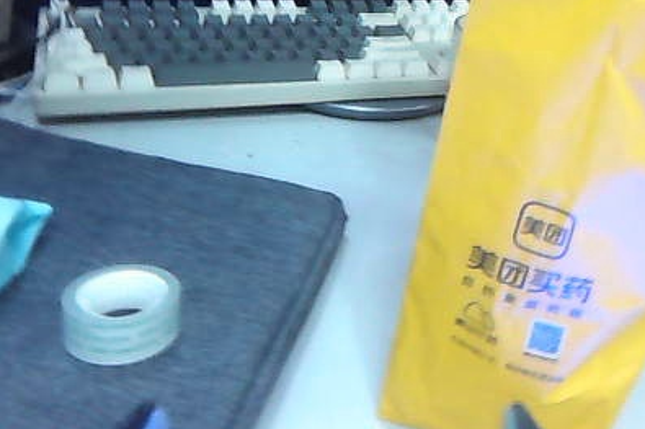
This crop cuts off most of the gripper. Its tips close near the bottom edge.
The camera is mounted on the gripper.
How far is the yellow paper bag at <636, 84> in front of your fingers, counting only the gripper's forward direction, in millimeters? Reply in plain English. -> Looking down the gripper's axis, the fingertips are behind the yellow paper bag at <636, 84> by 148mm.
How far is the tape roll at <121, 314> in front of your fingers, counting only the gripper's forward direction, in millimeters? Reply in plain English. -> Looking down the gripper's axis, the fingertips are behind the tape roll at <121, 314> by 171mm.
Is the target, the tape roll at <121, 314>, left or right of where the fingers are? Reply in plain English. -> Measured against the claw, the tape roll at <121, 314> lies left.
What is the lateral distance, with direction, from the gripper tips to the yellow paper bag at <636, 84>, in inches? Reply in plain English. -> The sideways correction needed to align the end effector with the yellow paper bag at <636, 84> is 3.2in right.
